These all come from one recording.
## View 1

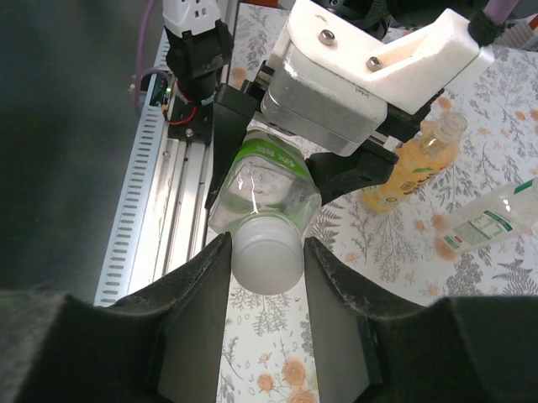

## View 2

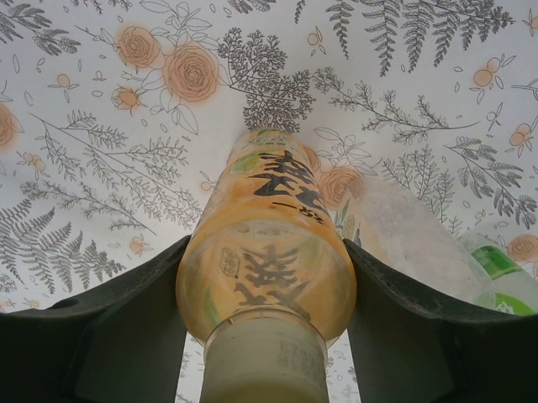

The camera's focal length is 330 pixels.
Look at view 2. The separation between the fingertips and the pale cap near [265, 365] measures 3.0 in.
